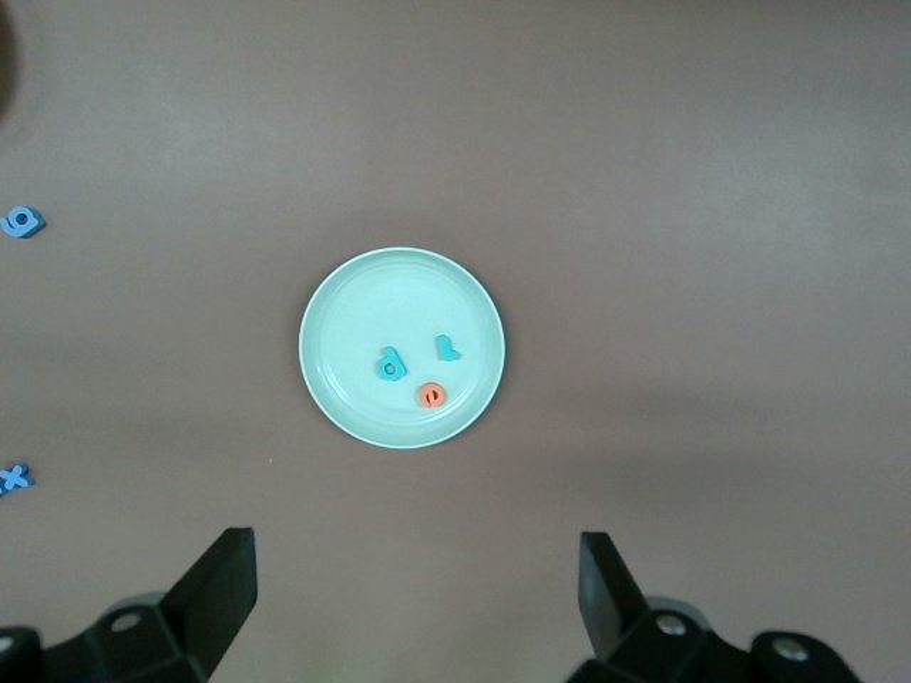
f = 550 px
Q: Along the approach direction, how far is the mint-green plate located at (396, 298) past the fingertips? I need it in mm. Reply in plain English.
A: It's 389 mm.
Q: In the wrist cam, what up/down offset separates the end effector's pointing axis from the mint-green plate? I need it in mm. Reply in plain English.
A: Estimate: 60 mm up.
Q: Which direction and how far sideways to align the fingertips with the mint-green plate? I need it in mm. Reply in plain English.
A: That's 47 mm to the left.
